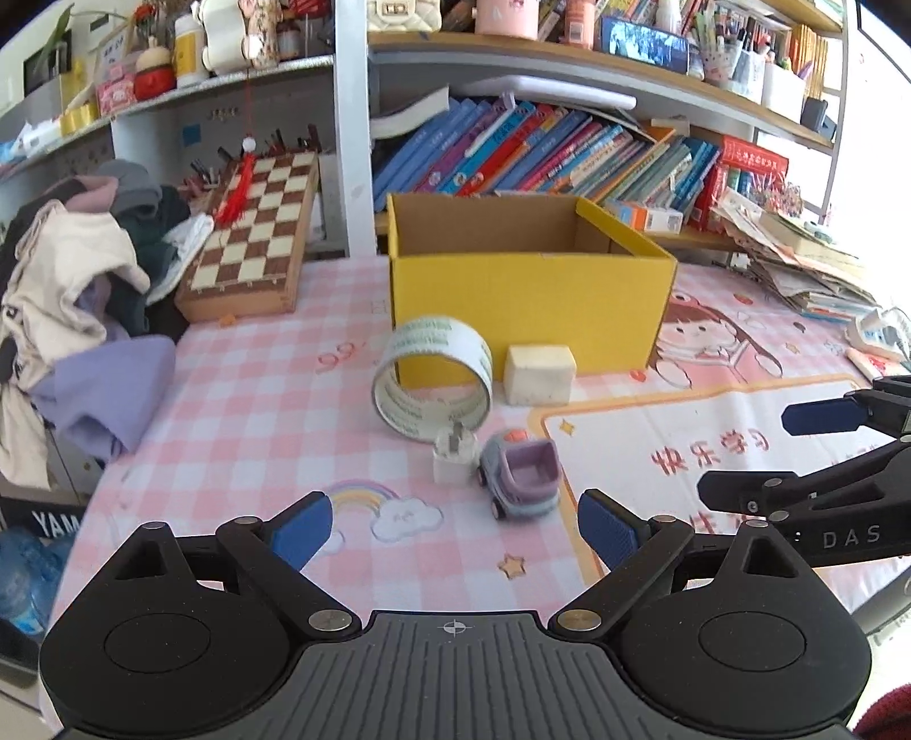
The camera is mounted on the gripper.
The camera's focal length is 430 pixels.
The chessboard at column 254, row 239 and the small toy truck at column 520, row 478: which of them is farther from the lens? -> The chessboard is further away.
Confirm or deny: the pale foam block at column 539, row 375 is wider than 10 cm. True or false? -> False
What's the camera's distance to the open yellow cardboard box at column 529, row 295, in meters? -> The open yellow cardboard box at column 529, row 295 sits about 0.318 m away.
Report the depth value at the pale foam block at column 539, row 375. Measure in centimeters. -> Depth: 33.1 cm.
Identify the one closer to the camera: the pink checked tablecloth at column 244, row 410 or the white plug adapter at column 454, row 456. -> The white plug adapter sits closer.
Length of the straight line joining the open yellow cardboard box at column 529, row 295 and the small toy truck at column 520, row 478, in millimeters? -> That's roughly 143 mm.
